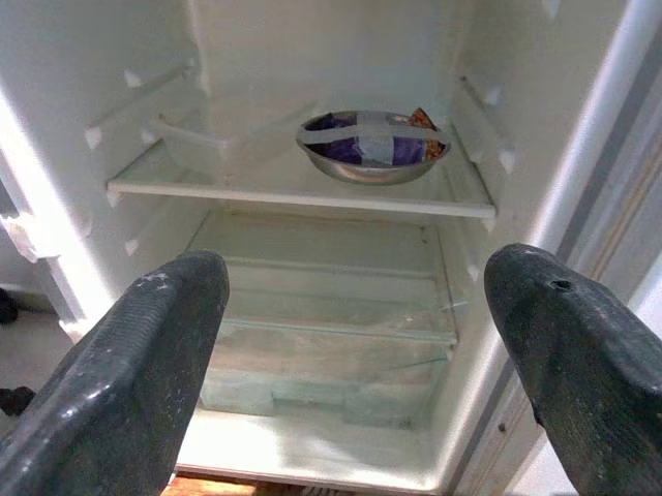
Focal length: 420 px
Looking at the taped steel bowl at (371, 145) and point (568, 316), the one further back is the taped steel bowl at (371, 145).
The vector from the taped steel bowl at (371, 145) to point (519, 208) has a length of 157 mm.
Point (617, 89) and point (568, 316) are 219 mm apart.
